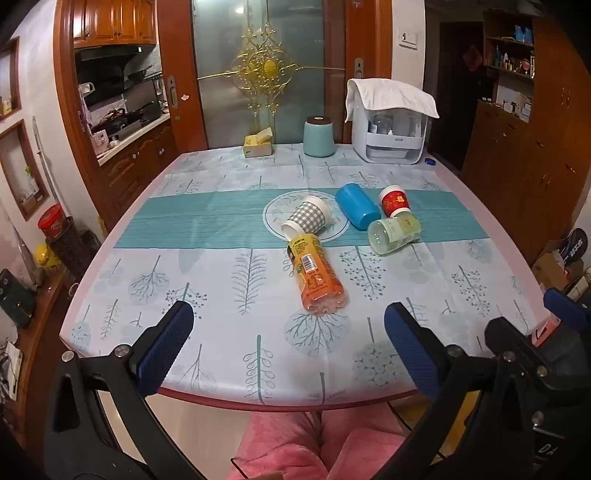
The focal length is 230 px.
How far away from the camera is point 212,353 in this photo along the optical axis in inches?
11.58

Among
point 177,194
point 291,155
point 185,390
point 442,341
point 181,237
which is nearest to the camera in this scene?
point 185,390

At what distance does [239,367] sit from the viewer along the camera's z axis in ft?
0.920

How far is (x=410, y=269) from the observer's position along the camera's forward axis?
1.341ft

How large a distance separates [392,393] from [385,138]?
2.553ft

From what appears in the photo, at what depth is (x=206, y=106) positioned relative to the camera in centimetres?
88.6

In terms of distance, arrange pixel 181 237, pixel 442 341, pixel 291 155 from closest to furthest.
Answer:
pixel 442 341, pixel 181 237, pixel 291 155

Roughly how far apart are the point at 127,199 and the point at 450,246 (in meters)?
2.030

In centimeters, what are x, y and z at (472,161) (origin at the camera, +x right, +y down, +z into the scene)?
(250.6, -100.9, 223.7)

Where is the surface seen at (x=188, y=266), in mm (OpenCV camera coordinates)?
(-207, 65, 430)

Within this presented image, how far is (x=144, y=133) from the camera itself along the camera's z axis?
5.429 ft

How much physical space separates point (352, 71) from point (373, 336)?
0.991 meters

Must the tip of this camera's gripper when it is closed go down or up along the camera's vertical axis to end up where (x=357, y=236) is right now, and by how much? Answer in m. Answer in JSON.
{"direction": "up", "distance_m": 0.032}

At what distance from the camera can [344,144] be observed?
38.16 inches

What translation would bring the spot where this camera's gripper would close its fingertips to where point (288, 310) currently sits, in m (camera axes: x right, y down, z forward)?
(-0.002, 0.088, 0.224)

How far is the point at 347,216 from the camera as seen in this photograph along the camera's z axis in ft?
1.716

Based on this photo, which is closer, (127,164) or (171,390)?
(171,390)

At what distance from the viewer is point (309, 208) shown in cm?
46.4

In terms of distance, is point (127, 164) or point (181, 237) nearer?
point (181, 237)

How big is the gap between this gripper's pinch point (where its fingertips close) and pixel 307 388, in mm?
217

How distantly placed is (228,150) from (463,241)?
3.155 ft

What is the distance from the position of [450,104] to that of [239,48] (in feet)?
12.684

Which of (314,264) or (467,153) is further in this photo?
(467,153)

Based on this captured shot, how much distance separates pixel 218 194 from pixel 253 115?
513 mm

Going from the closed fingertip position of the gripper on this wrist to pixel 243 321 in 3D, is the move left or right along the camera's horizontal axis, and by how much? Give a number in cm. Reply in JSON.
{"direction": "left", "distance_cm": 7.3}

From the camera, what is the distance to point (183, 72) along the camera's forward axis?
0.744 meters

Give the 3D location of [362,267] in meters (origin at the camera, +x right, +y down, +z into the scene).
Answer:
(0.142, 0.063, 0.422)
